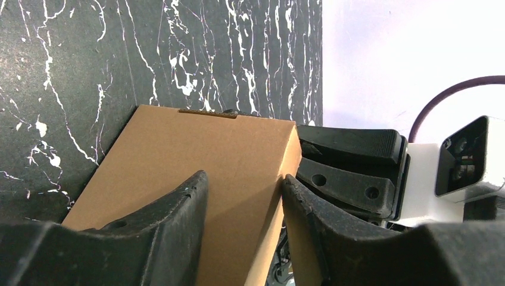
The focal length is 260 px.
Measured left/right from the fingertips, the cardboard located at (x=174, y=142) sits 0.047 m left.
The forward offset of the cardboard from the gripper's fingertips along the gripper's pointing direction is 0.031 m.
